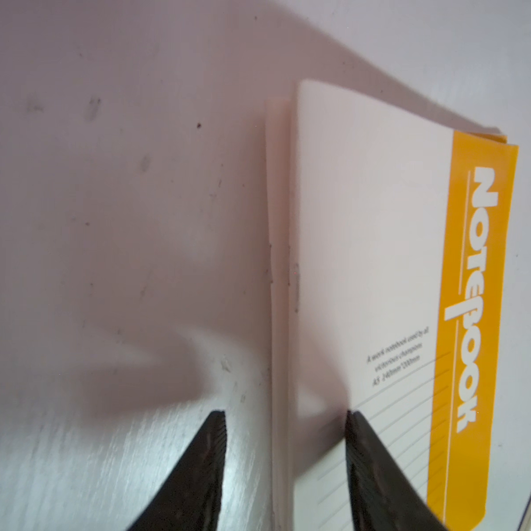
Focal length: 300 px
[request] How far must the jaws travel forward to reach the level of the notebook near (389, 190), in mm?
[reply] 44 mm
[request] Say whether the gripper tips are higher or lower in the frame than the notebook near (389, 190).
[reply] Lower
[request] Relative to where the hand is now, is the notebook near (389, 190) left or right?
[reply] Right
